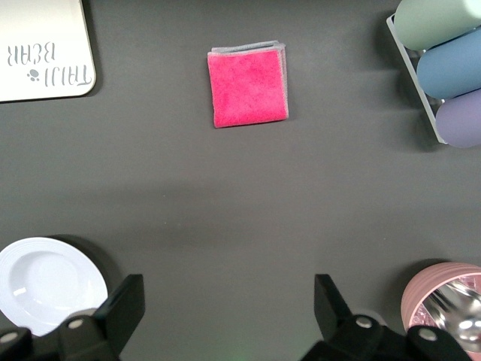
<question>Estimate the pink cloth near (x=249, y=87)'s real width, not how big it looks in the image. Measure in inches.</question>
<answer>4.7 in</answer>
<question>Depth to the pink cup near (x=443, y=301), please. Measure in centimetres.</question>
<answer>51.1 cm</answer>
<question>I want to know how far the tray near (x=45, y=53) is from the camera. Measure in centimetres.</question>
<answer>46.8 cm</answer>
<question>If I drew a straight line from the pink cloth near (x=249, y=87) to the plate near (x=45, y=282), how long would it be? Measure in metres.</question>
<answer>0.538 m</answer>
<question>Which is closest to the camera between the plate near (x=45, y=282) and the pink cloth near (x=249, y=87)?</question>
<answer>The pink cloth</answer>
